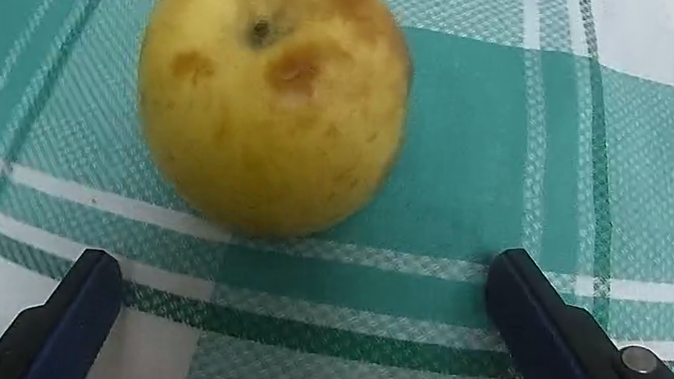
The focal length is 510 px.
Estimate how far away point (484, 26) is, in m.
0.155
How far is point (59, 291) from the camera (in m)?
0.091
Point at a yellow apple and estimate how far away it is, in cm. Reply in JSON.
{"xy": [278, 87], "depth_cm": 9.1}
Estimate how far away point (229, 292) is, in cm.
11.8
